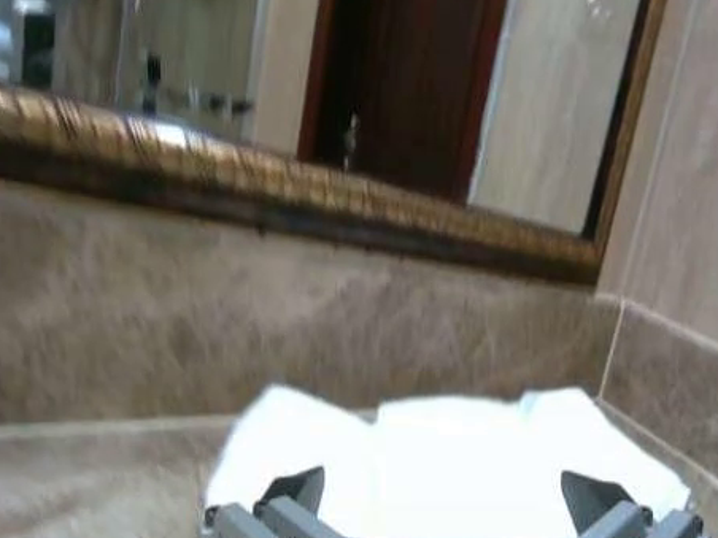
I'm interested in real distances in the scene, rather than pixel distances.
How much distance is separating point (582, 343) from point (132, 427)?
543 millimetres

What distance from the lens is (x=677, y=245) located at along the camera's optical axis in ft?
2.171

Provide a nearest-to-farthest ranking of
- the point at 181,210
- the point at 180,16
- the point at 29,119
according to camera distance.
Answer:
1. the point at 29,119
2. the point at 181,210
3. the point at 180,16

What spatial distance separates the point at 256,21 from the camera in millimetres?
1775

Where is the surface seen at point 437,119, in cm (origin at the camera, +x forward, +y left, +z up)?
(115.2, -17.6, 24.8)

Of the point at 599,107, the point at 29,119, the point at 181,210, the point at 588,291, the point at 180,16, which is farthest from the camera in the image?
the point at 180,16

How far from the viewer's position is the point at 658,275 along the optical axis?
0.680 metres

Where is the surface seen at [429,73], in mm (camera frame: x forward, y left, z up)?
(1202, -165, 336)

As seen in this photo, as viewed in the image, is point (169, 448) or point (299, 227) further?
point (299, 227)

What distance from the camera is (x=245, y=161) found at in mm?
418

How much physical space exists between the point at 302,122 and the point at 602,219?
3.674 feet

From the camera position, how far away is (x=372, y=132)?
1.398 m

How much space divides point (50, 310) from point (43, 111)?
9.9 cm

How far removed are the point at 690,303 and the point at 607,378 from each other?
135mm

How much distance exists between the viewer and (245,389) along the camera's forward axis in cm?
45.8

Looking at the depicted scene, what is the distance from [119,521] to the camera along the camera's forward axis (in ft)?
1.007

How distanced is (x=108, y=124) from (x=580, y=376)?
591 mm

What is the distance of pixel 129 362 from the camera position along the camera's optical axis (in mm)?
408

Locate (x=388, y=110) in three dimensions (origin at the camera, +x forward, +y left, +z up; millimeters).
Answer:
(1343, -78, 303)

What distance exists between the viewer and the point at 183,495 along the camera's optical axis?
33.6 centimetres

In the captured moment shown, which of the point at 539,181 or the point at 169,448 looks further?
the point at 539,181

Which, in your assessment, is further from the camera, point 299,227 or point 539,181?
point 539,181

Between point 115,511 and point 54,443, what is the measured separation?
77 mm
